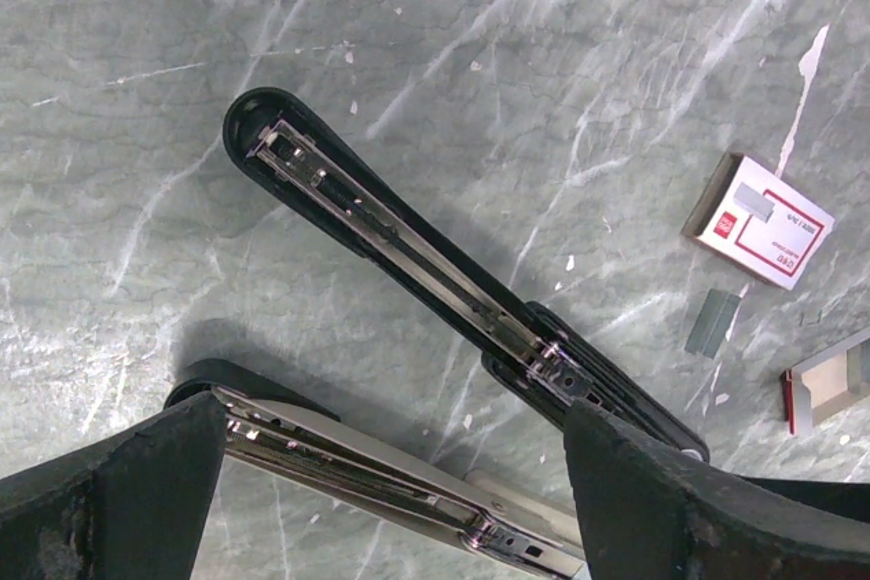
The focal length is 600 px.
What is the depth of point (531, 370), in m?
0.24
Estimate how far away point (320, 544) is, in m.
0.27
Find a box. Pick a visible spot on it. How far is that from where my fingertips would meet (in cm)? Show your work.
Where the fingertips would meet: pixel (391, 403), depth: about 14.9 cm
Box: pixel (755, 220), depth: about 26.1 cm
Forward = object depth - fingertip depth = 26.1 - 14.9 = 11.2 cm
Right of the fingertips: about 15.6 cm
Down from the fingertips: about -6.7 cm
Straight-line distance = sqrt(forward^2 + right^2 + down^2) = sqrt(11.2^2 + 15.6^2 + (-6.7)^2) = 20.3 cm
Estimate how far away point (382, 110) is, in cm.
20.8
